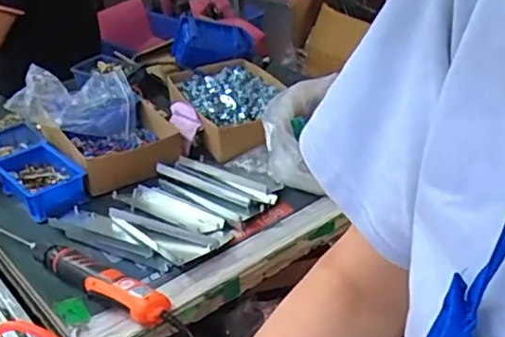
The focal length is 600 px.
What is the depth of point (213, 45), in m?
1.20
